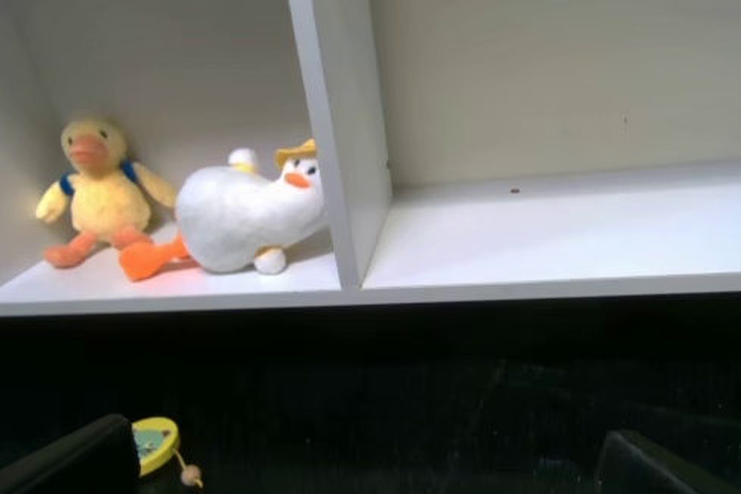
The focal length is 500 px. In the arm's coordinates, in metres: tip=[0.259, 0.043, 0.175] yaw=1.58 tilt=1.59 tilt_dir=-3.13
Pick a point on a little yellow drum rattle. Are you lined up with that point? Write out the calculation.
Little yellow drum rattle: at (155, 431)
Spot straight below the gripper: below the image
Gap right in the image ≈ -0.181 m
Gap up in the image ≈ 0.178 m
Image right, in the arm's axes = (cos(yaw), sin(yaw)) = (cos(1.58), sin(1.58)) = (-0.009, 1.000)
Image up, in the arm's axes = (-sin(yaw), cos(yaw)) = (-1.000, -0.009)
Move = gap right × image right + gap up × image up = -0.181 × (-0.009, 1.000) + 0.178 × (-1.000, -0.009) = (-0.176, -0.183) m
New position = tip + move = (0.259, 0.043) + (-0.176, -0.183) = (0.083, -0.140) m
Length of the move = √((-0.176)² + (-0.183)²) = 0.254 m
Lined up (within 0.02 m)? 0.254 ≥ 0.02, so no
